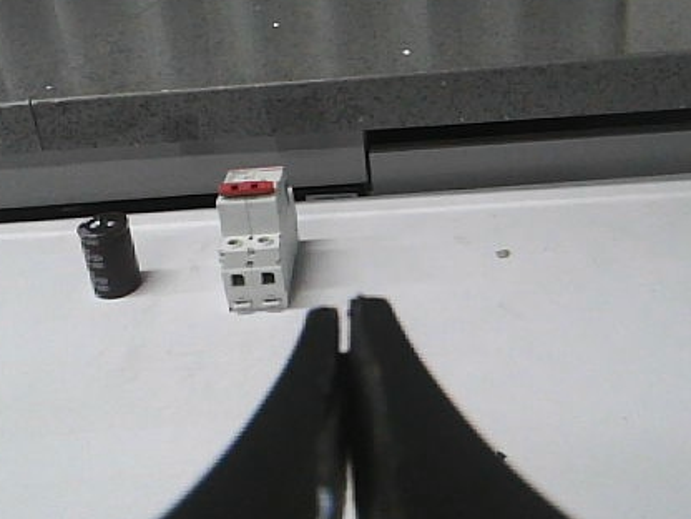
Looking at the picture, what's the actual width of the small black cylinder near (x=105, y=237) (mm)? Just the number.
28
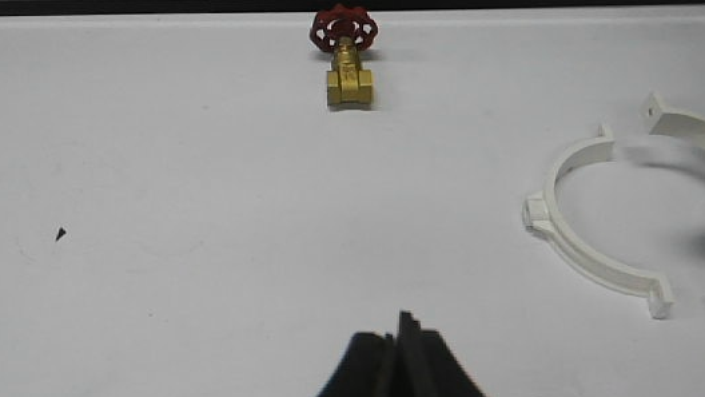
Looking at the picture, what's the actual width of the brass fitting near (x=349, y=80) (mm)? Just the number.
27
